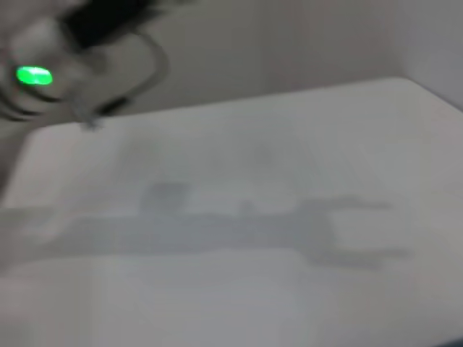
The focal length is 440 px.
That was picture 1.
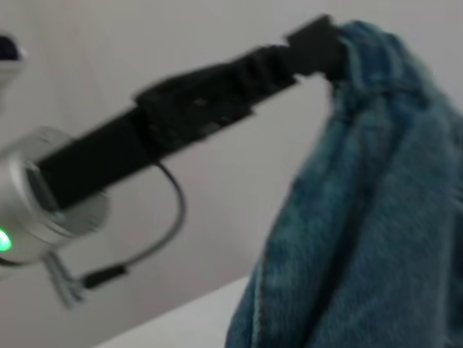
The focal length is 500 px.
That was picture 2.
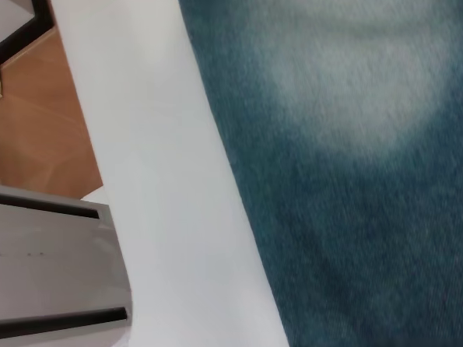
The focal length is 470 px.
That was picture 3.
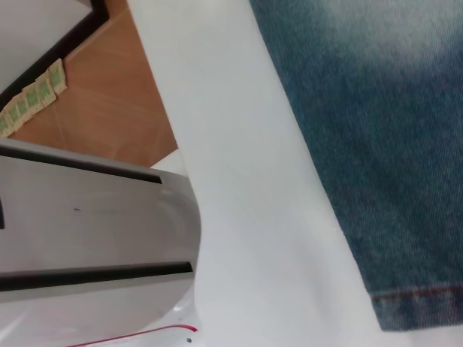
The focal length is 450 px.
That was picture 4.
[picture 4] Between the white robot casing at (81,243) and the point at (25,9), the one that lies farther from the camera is the point at (25,9).
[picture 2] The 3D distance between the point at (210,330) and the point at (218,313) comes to 1.7 inches.
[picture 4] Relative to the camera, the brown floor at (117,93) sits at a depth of 55.7 inches.
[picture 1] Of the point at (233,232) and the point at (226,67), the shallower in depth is the point at (233,232).
